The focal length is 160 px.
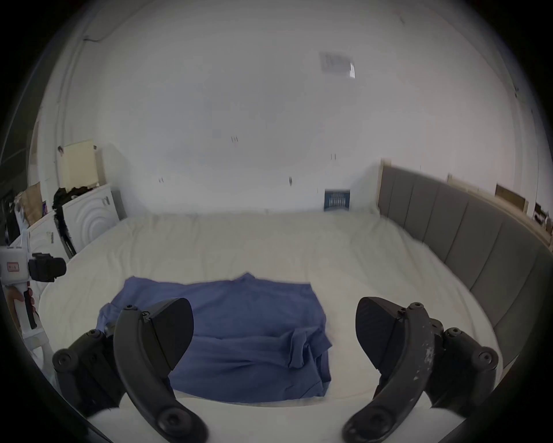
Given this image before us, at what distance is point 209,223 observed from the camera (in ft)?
2.902

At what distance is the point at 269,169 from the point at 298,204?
0.293 meters

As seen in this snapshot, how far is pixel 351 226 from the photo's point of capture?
0.768 metres

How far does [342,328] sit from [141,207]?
166.6 cm

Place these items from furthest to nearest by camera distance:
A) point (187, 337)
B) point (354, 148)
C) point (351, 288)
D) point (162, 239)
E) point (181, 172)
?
point (181, 172)
point (354, 148)
point (162, 239)
point (351, 288)
point (187, 337)

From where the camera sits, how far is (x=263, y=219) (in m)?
0.910

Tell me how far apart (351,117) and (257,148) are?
2.065ft

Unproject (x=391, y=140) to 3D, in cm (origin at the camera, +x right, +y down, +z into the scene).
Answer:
(77.4, -54.9, 83.8)

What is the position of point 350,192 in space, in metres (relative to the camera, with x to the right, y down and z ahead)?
(0.493, -0.195, 1.013)

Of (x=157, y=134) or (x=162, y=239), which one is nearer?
(x=162, y=239)

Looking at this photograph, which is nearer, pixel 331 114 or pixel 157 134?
pixel 331 114

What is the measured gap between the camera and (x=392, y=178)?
74.5 centimetres

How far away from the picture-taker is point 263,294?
0.404m

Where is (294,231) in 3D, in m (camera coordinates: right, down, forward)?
(0.081, 0.045, 0.756)

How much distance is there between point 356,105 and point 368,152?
314 mm

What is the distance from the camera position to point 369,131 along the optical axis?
83.5cm

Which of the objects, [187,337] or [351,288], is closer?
[187,337]

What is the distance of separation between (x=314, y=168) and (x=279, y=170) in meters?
0.220

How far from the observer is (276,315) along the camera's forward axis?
349mm

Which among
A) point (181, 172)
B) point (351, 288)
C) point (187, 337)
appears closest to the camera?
point (187, 337)

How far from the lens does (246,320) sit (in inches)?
13.34

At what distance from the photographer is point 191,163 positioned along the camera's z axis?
985 mm

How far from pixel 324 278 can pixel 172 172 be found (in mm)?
1190
